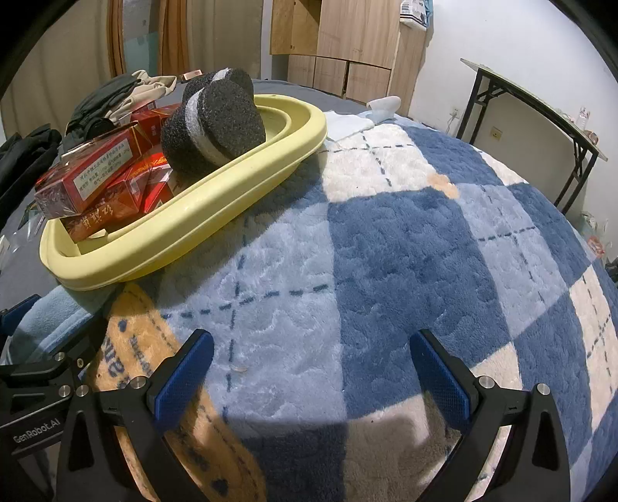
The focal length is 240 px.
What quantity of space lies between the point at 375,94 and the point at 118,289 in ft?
5.966

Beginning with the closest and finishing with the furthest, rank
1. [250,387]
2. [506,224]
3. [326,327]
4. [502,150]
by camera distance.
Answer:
[250,387]
[326,327]
[506,224]
[502,150]

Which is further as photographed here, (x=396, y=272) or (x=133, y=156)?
(x=133, y=156)

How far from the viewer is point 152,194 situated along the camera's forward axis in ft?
0.477

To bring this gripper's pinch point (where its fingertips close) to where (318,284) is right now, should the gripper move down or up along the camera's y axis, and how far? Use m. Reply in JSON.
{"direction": "up", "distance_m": 0.024}

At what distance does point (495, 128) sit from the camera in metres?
1.130

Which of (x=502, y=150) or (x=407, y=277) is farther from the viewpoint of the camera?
(x=502, y=150)

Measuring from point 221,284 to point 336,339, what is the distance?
70mm

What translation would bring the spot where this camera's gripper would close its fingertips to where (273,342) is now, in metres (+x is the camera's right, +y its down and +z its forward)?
(-0.020, 0.003, -0.018)

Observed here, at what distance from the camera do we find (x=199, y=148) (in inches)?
5.08

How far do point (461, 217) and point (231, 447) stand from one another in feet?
0.688

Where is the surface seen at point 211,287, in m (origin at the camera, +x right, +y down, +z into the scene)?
(-0.057, 0.015, 0.127)

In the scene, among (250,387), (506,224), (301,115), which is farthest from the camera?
(301,115)

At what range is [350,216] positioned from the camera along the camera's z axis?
0.521 feet

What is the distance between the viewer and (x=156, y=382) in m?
0.064

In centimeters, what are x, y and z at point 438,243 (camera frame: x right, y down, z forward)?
(8.6, -1.3, 14.6)

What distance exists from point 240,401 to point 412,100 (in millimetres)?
2163

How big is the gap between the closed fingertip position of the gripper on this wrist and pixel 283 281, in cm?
3.1

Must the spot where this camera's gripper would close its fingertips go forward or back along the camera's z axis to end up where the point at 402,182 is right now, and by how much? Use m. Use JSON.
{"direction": "forward", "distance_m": 0.052}

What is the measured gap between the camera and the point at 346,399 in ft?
0.313

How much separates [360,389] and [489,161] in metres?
0.283

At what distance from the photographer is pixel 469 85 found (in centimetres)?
108.2

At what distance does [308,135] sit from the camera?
15.0cm

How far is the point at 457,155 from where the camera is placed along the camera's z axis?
0.686ft

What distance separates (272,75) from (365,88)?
102.1cm

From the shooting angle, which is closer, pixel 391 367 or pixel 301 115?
pixel 391 367

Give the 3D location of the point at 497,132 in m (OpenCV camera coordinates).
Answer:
(1.343, -0.939, 1.140)
